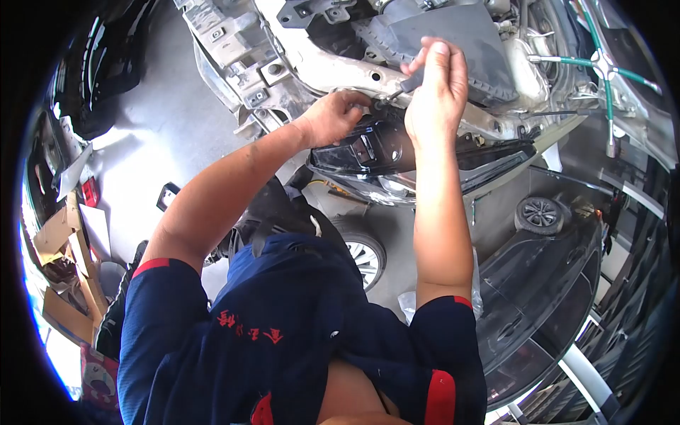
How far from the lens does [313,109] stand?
294 millimetres

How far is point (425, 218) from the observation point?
0.292 m

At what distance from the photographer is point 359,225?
5.086 feet

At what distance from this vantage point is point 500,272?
156.9cm

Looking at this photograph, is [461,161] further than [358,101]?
Yes

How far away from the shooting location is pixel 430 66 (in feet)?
0.586

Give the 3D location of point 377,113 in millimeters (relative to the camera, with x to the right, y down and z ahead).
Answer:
(46, -200, 375)

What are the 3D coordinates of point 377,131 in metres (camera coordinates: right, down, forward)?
(0.046, -0.168, 0.394)

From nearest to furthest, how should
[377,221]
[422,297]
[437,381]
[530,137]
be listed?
[437,381]
[422,297]
[530,137]
[377,221]

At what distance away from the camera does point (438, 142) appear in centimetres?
22.7

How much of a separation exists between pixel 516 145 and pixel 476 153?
13.8cm

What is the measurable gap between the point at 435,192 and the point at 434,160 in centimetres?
4.4

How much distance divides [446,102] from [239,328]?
0.993ft

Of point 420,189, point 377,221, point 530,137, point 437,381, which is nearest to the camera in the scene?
point 437,381

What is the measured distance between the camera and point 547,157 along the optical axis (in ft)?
6.318

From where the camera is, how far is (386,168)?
0.428 m

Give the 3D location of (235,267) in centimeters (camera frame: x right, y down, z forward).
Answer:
(-27.3, 11.2, 44.2)

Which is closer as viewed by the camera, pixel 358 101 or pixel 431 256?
pixel 431 256

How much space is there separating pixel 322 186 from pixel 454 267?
45.27 inches

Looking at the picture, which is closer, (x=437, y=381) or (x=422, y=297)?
(x=437, y=381)

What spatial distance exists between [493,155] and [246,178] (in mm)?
502

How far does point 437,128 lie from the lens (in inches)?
8.41

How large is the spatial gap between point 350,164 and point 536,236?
216.2cm
